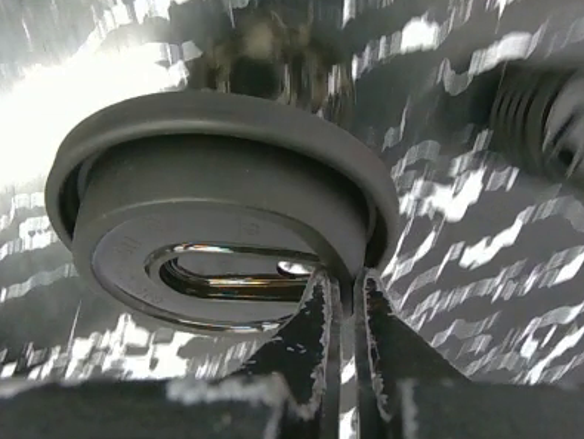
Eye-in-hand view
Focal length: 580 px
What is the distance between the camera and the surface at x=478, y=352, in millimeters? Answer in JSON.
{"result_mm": 482}
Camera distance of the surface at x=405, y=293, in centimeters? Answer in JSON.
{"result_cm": 45.2}
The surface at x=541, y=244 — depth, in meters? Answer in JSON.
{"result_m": 0.460}
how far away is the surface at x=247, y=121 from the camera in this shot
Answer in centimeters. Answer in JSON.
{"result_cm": 11.8}
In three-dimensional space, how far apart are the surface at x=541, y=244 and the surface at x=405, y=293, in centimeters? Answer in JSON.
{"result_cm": 12.2}
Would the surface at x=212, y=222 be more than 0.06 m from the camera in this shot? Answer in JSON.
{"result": true}
